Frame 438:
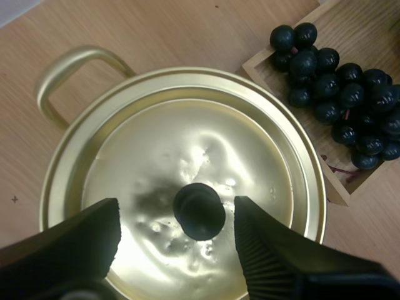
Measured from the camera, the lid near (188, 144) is 14.9 centimeters away.
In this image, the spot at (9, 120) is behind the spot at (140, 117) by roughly 4.7 centimeters.
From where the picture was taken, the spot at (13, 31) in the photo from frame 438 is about 20.0 centimeters away.
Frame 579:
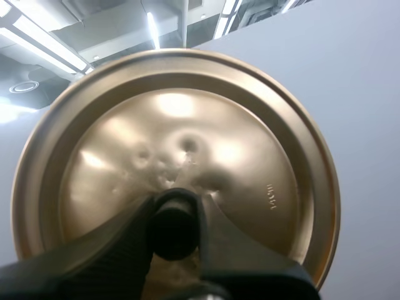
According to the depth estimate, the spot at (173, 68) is 14.9 centimeters from the camera.
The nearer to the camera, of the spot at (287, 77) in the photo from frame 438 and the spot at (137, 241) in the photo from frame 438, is the spot at (137, 241) in the photo from frame 438.
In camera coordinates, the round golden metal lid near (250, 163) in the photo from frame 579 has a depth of 15.2 centimeters.
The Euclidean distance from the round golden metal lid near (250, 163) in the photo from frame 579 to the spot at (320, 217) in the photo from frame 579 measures 5.3 centimeters.
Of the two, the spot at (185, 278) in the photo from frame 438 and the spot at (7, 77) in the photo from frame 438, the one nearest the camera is the spot at (185, 278) in the photo from frame 438.
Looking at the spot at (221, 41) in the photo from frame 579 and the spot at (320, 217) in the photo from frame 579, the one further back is the spot at (221, 41) in the photo from frame 579.
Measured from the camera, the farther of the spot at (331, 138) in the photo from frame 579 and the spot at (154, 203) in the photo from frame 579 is the spot at (331, 138) in the photo from frame 579.
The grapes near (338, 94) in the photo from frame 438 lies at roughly 19.7 centimeters from the camera.
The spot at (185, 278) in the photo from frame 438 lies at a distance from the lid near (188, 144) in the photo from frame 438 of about 8.1 centimeters.
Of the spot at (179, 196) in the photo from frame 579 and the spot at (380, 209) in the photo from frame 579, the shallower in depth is the spot at (179, 196) in the photo from frame 579.
